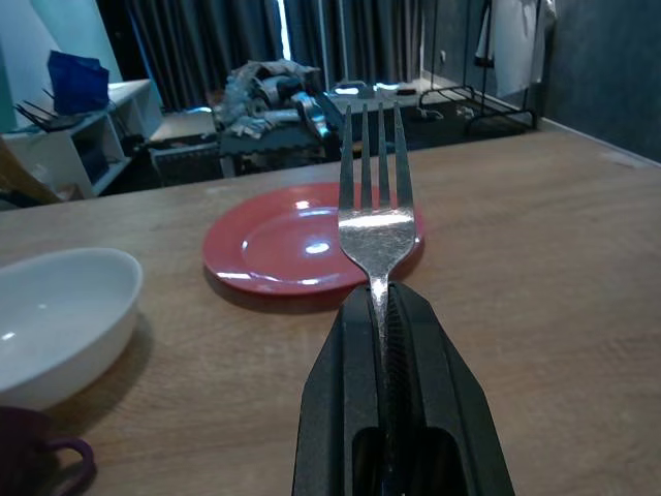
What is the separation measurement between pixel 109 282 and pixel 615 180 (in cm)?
49.6

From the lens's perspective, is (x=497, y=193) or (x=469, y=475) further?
(x=497, y=193)

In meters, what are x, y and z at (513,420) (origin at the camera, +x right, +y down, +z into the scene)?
(0.095, 0.093, 0.220)

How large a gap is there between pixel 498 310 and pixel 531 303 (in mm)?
25

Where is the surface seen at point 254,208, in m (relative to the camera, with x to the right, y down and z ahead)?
(-0.080, -0.035, 0.448)

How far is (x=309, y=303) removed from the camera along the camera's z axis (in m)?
0.319

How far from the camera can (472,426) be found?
0.069 metres

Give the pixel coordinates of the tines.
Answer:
(383, 186)

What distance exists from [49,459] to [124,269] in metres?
0.131

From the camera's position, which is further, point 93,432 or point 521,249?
point 521,249

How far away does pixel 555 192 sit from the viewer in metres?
0.440

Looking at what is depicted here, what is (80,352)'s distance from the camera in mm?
223

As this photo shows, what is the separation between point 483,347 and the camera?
26.6cm

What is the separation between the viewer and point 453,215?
41.5cm

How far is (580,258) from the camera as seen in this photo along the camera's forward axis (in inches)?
13.18

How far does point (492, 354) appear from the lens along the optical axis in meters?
0.260

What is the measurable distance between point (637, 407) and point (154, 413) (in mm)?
264

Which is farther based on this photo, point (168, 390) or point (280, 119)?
point (280, 119)
